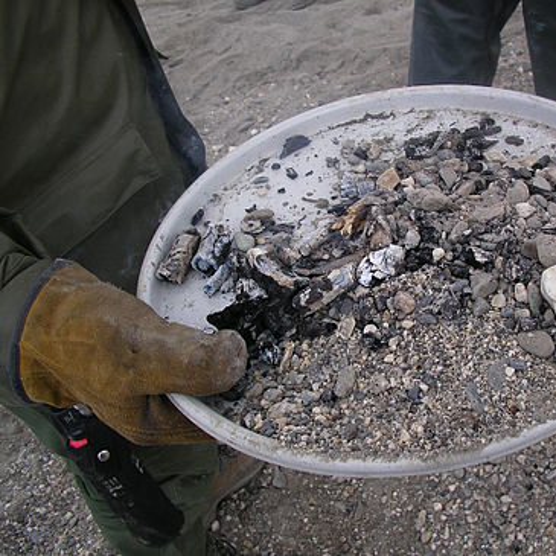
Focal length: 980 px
The boot @ 230,480 further away than the leather work glove @ 121,358? (yes/no)
=> Yes.
Assess if point 459,3 is at a larger distance from the camera than the metal tray. (yes/no)
=> Yes.
Estimate the distance from the camera to point 424,76. Give it in centimeters. Reply in plain English.
=> The z-distance from the camera to point 424,76 is 163.0 centimeters.
i need the depth for point 346,253
Give it in centimeters. Reply in plain English.
=> The distance from the camera to point 346,253 comes out to 101.8 centimeters.
How long would a straight line from the boot @ 230,480 to the leather work glove @ 121,358 be in centimeters? Reply in plain English.
=> distance from the boot @ 230,480 to the leather work glove @ 121,358 is roughly 52.7 centimeters
Compute the norm of the vector from the metal tray @ 316,182 to point 424,76. Give it in centimeters. Reply in plain English.
=> Point 424,76 lies at a distance from the metal tray @ 316,182 of about 58.2 centimeters.
